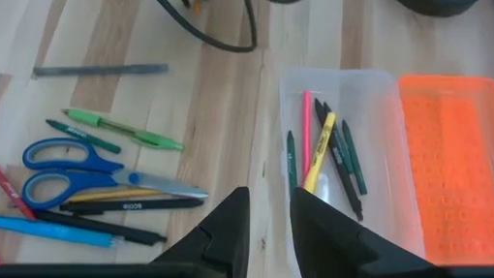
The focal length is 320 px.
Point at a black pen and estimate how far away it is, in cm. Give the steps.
Pixel: (89, 207)
Edge pixels: (60, 209), (202, 204)
Span in the image = sqrt((202 - 60)**2 + (209 - 204)**2) = 142 px
True span ~ 14.3 cm
Depth = focal length * true span / span in the image = 320 * 14.3 / 142 = 32.2 cm
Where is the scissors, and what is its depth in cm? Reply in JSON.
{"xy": [105, 173], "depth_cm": 32.6}
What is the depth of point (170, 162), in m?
0.344
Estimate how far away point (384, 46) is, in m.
0.412
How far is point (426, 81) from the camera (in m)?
0.373
